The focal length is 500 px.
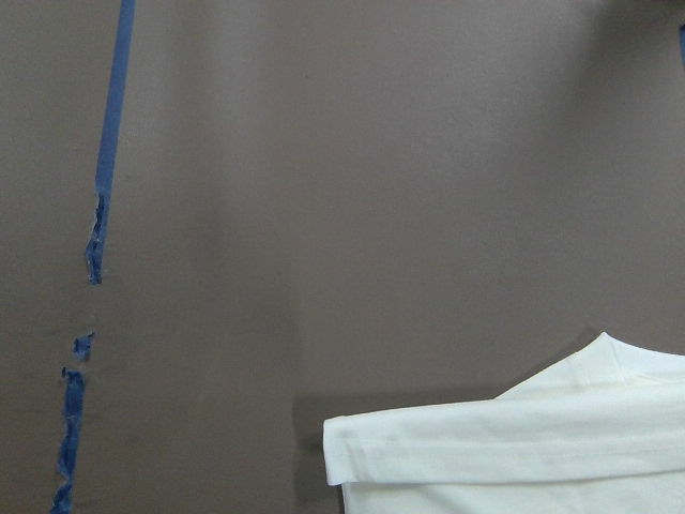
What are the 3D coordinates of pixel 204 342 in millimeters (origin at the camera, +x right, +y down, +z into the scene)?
(-76, 45, 275)

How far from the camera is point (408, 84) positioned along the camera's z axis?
33.4 cm

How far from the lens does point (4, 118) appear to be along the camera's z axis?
0.304 m

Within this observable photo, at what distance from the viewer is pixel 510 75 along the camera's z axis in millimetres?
343

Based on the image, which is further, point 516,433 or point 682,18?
point 682,18

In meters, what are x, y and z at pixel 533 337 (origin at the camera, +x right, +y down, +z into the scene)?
(0.111, 0.045, 0.290)

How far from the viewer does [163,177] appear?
0.301 metres

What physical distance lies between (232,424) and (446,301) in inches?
5.42

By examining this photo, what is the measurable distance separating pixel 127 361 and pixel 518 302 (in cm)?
22.4

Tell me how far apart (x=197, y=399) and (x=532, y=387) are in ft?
0.606

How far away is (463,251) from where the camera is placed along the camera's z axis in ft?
0.992

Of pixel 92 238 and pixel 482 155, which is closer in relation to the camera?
pixel 92 238

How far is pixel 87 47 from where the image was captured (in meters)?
0.323

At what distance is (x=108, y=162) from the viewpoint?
301mm

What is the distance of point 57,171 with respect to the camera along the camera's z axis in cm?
29.7

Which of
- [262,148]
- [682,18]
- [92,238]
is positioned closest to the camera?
[92,238]

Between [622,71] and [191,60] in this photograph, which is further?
[622,71]

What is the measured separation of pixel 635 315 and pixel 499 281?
85 mm

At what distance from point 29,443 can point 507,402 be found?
25.3 centimetres

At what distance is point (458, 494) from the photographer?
26.1 centimetres

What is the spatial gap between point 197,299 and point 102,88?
0.153 m

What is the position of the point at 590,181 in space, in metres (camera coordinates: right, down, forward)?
(0.160, -0.051, 0.323)

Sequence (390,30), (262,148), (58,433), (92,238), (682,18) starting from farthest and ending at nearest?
1. (682,18)
2. (390,30)
3. (262,148)
4. (92,238)
5. (58,433)
